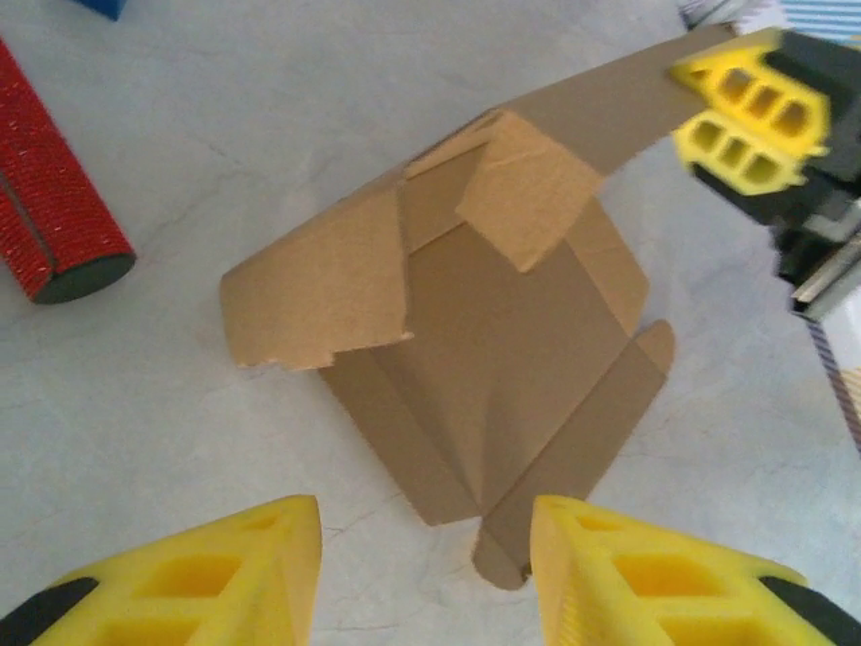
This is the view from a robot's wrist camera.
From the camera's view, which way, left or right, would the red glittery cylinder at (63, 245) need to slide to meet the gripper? right
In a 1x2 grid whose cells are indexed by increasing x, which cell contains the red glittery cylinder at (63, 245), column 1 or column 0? column 0
